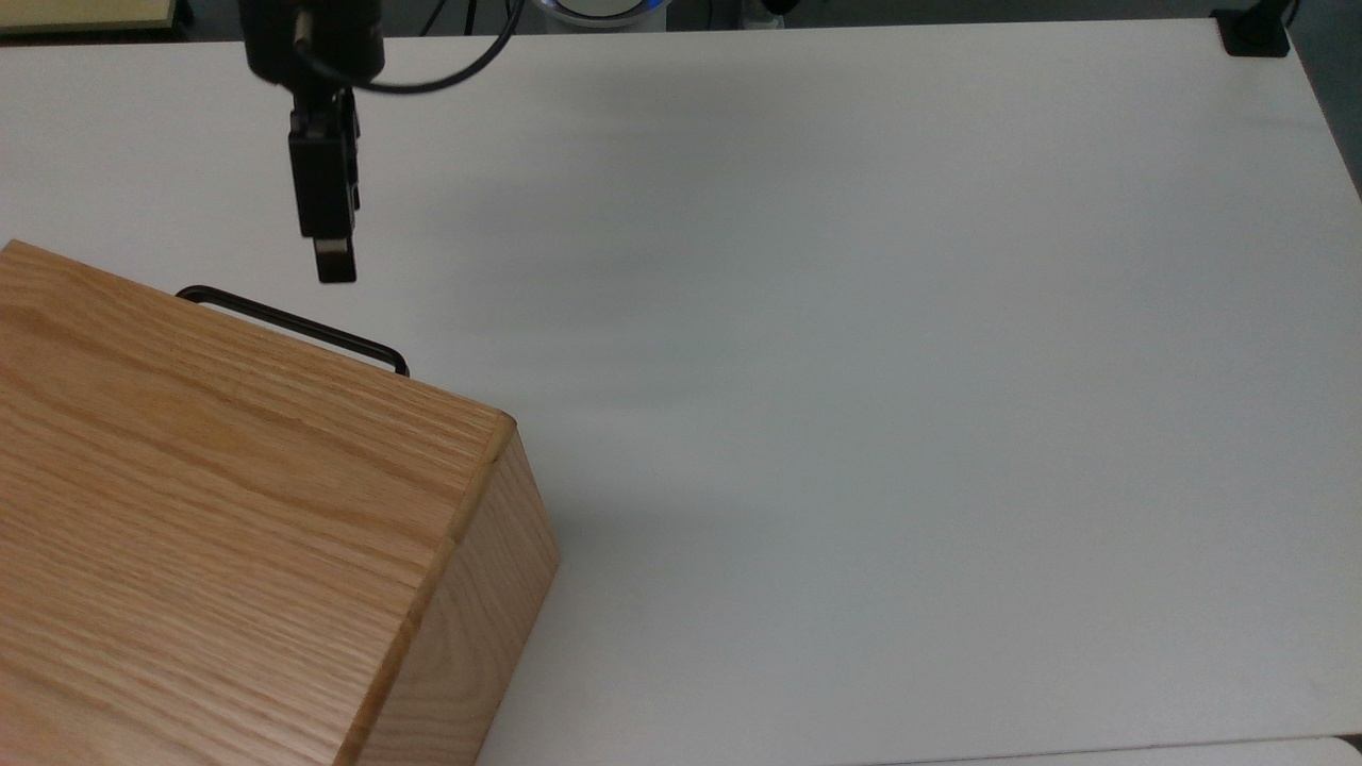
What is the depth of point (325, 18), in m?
0.495
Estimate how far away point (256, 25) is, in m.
0.498
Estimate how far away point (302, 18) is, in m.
0.504
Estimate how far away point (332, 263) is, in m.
0.563
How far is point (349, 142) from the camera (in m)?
0.548
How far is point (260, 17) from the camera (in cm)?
49.4
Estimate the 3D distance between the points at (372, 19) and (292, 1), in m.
0.041
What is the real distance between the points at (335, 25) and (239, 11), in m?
0.052
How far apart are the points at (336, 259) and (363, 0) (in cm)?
14.6
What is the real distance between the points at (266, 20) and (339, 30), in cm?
3.6
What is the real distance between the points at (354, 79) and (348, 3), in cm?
4.0
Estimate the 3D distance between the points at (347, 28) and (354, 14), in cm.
0.8
